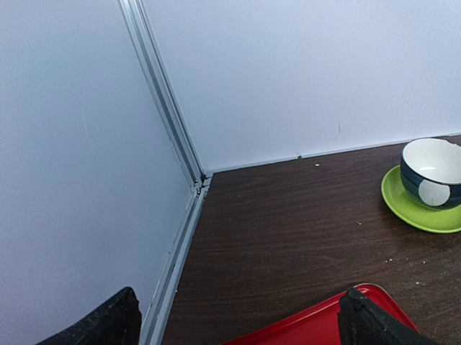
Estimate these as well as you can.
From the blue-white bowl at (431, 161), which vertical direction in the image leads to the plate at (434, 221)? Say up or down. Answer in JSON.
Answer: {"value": "down"}
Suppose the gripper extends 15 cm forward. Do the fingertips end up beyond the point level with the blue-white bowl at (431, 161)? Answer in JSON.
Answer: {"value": false}
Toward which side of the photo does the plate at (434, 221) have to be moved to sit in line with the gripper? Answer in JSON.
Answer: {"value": "left"}
